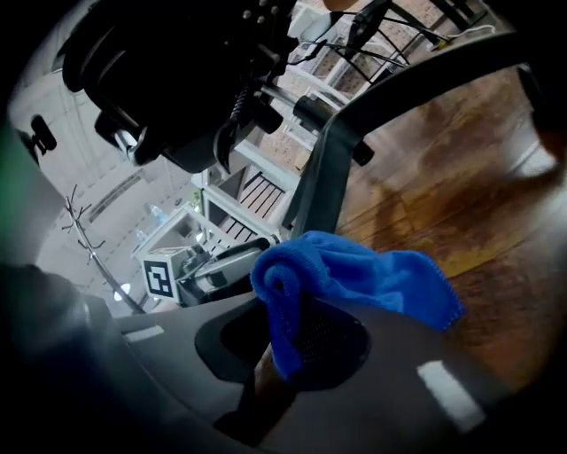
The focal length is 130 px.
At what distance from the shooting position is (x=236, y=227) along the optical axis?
7.690 feet

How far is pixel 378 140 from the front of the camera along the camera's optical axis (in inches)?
14.61

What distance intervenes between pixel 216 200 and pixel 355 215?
105.1cm

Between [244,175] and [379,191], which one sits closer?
[379,191]

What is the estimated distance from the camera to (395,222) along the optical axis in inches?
6.43

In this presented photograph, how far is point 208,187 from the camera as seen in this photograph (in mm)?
951

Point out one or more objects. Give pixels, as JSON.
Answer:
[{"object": "chair legs", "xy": [324, 177]}, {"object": "blue cloth", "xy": [354, 280]}, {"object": "wooden floor", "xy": [461, 196]}]

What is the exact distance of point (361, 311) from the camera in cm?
6.0

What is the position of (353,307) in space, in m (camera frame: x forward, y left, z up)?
(0.065, -0.040, -0.049)

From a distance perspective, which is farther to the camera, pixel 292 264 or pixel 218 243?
pixel 218 243

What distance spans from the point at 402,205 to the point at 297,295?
8.01 inches

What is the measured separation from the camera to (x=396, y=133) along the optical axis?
0.279 metres

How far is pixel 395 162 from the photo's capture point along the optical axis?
0.750ft

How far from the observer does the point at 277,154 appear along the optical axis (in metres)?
2.876

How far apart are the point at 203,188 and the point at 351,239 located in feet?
3.742

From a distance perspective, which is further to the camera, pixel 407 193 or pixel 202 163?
pixel 202 163

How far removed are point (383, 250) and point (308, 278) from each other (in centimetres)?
13.8

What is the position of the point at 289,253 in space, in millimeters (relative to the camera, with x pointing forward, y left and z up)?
(88, -2, -20)
